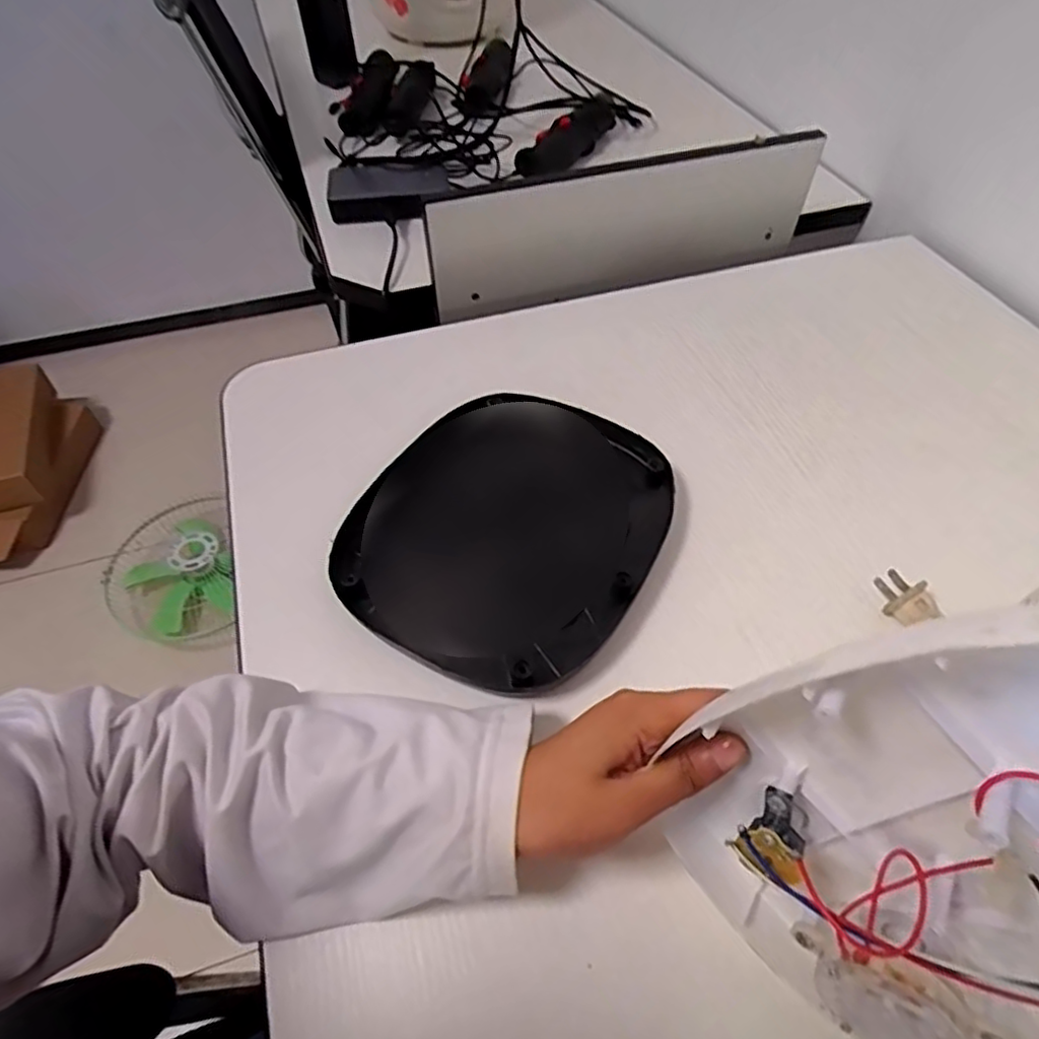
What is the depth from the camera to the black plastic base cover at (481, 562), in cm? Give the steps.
Edge pixels: (582, 410), (438, 672)
Physical size across the view ≈ 20.0 cm
Apparent size = sqrt((582 - 438)^2 + (672 - 410)^2) = 299 px
Focal length ≈ 650 px
Depth = focal length * physical size / apparent size = 650 * 20.0 / 299 = 43.5 cm
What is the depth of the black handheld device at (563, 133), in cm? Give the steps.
Edge pixels: (517, 175), (615, 107)
Physical size across the view ≈ 14.4 cm
Apparent size = sqrt((615 - 517)^2 + (175 - 107)^2) = 119 px
Depth = focal length * physical size / apparent size = 650 * 14.4 / 119 = 78.7 cm
